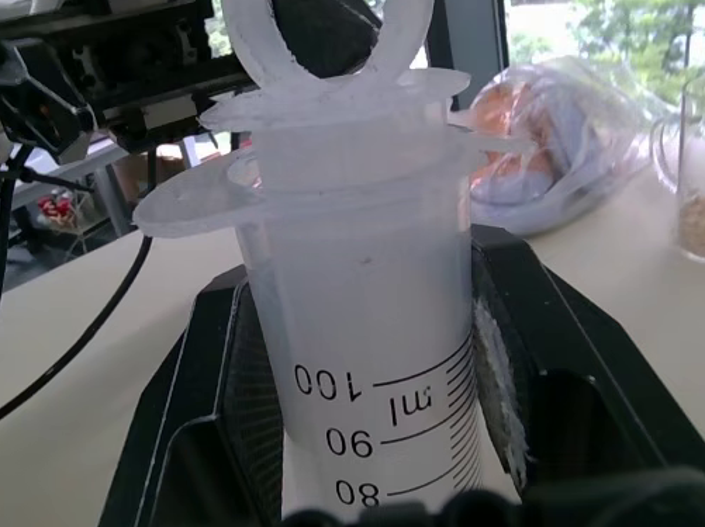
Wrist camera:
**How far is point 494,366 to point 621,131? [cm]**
43.2 cm.

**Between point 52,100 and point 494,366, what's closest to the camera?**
Point 494,366.

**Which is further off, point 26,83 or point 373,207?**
Point 26,83.

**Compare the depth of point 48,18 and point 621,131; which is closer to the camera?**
Point 48,18.

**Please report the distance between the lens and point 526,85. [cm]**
48.2 cm.

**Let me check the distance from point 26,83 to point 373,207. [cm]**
12.7 cm.

